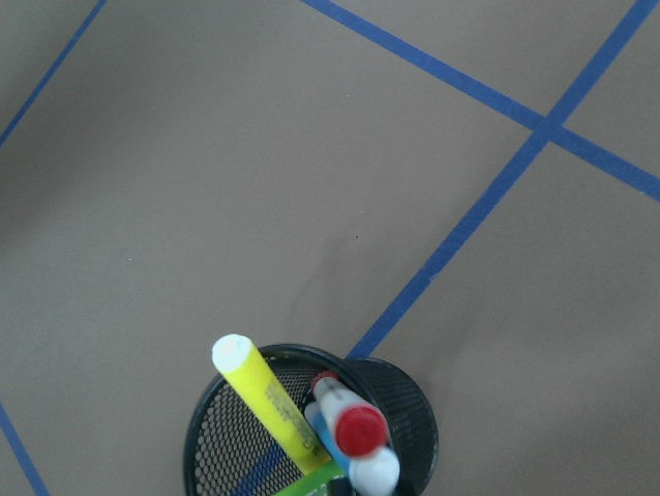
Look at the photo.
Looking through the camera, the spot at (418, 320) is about 268 millimetres away.
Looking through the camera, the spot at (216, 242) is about 333 millimetres away.
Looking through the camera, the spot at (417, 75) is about 302 millimetres away.
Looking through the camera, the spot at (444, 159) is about 283 millimetres away.
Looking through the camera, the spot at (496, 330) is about 252 millimetres away.
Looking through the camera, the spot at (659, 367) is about 221 millimetres away.
